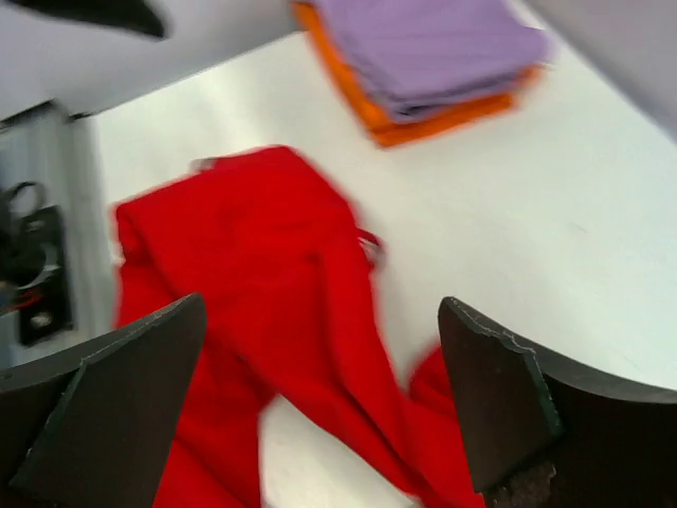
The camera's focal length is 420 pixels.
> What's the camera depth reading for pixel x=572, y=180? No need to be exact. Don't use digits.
Forty-seven centimetres.
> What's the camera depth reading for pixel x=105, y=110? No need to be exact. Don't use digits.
Sixty-eight centimetres.
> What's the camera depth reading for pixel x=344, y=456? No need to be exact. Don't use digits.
Thirty-nine centimetres.
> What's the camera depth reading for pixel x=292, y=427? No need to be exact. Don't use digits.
Forty centimetres.
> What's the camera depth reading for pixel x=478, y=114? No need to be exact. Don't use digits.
Fifty-one centimetres.
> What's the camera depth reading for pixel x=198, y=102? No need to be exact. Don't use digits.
Sixty-three centimetres.
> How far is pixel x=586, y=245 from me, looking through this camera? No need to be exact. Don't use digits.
Forty-three centimetres.
